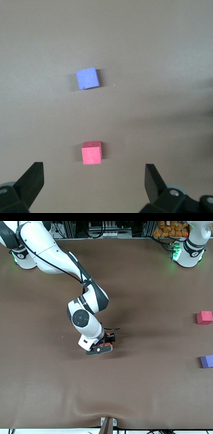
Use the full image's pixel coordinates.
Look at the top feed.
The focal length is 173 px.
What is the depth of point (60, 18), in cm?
57.3
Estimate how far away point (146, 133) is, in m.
0.617
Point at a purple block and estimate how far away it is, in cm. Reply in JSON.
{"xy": [87, 79], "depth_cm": 54.5}
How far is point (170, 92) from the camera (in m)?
0.596
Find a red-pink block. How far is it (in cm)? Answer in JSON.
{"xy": [91, 153], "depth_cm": 57.4}
